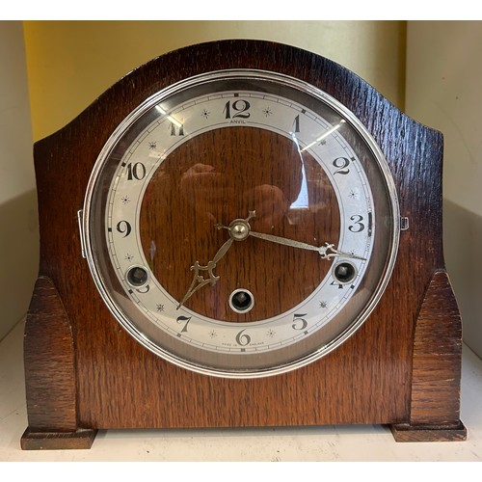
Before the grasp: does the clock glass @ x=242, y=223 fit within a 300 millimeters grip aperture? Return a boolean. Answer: true
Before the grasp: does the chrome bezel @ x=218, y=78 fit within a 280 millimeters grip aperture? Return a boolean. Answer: true
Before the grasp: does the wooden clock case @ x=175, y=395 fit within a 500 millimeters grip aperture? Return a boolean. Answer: true
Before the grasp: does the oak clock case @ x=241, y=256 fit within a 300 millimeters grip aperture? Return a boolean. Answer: true
